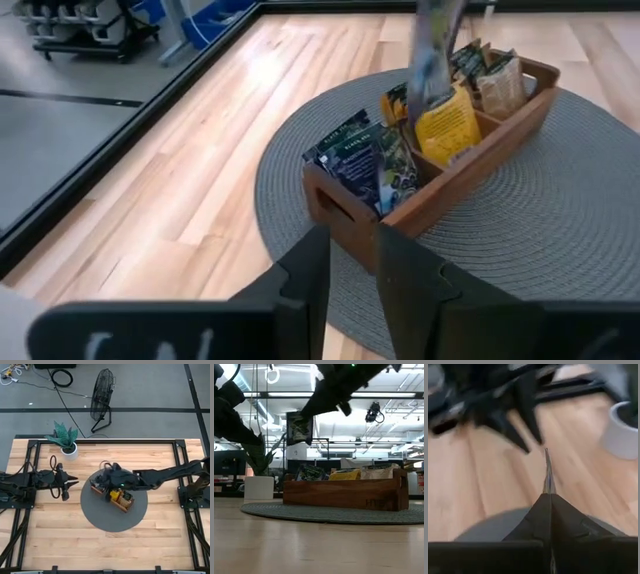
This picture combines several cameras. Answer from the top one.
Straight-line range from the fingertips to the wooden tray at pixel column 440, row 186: 0.141m.
